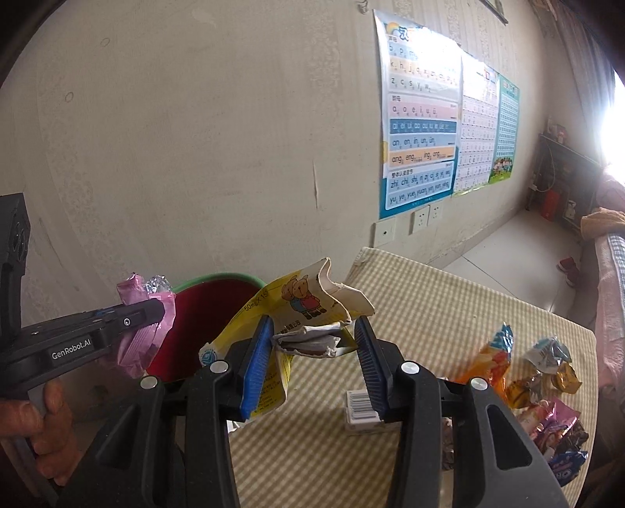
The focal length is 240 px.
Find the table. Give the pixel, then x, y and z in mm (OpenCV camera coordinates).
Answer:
(449, 313), at (214, 78, 326)

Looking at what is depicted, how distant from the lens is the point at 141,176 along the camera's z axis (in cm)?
32.3

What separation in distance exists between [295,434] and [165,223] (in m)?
0.41

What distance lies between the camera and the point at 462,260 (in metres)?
1.08

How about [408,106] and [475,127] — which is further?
[475,127]

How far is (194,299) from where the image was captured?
1.348 feet

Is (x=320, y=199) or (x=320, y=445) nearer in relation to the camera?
(x=320, y=445)

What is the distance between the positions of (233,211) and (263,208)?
6.4 cm

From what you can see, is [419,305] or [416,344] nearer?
[416,344]

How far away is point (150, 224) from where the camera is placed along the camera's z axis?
1.239 feet

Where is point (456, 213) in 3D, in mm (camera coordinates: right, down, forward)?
(615, -214, 883)

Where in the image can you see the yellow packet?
(297, 309)

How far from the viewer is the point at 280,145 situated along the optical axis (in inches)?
16.67

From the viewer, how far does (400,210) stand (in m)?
0.69

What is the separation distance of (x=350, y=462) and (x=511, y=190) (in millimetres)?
1792

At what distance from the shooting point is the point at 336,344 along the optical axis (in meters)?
0.10

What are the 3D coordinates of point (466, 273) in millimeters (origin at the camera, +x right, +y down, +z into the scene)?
(760, 51, 1013)

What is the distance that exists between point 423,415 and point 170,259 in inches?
19.97

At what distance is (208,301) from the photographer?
42.7 centimetres
